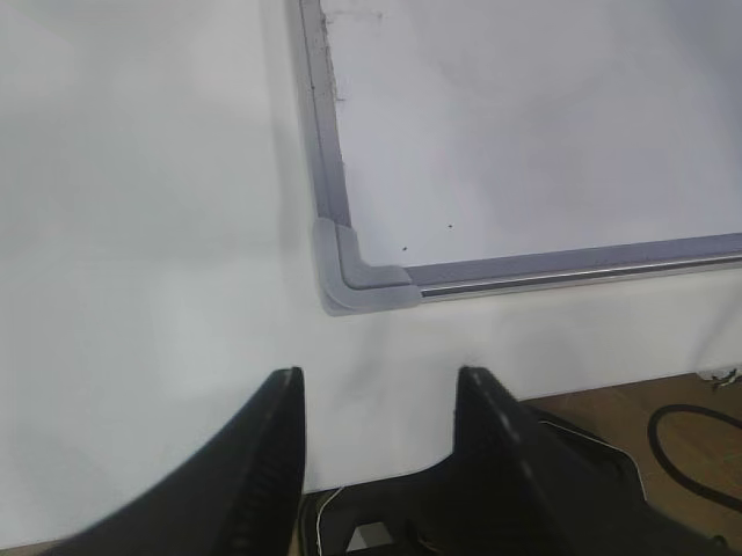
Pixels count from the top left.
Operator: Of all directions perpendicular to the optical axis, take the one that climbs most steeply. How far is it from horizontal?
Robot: roughly 14°
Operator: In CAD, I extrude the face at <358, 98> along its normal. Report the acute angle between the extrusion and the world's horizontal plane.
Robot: roughly 90°
